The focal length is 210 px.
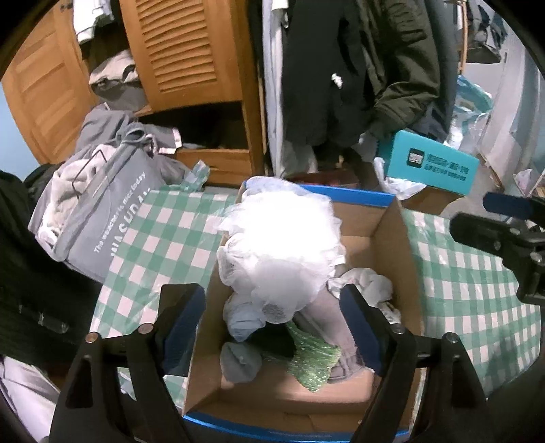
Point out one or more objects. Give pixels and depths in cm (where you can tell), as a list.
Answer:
- grey fabric bag (95, 211): 32.4 cm
- open cardboard box (392, 239): 26.0 cm
- white mesh puff (286, 252)
- wooden wardrobe (191, 51)
- teal box (433, 164): 43.5 cm
- green-and-white checked cloth (164, 232): 38.9 cm

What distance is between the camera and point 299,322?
25.1 cm

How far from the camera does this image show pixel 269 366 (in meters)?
0.24

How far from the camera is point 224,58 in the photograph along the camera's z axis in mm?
444

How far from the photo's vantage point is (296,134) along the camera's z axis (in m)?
0.52

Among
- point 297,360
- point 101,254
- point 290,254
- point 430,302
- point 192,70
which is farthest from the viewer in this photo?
point 192,70

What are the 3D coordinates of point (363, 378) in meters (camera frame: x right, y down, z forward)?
(0.132, 0.212, 0.221)

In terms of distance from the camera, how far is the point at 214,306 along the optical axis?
21.9 centimetres

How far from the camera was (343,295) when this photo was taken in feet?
0.35

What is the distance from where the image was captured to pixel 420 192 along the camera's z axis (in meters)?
0.52

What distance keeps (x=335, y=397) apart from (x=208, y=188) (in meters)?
0.94

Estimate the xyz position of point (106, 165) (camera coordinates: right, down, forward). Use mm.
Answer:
(-357, -140, 333)

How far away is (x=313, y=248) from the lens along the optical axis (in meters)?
0.21

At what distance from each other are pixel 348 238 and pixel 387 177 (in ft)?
0.93

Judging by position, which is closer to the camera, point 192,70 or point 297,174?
point 192,70

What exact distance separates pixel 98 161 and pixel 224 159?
1.718 feet

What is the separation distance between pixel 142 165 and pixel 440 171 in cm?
81.6

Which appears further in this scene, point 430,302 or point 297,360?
point 430,302
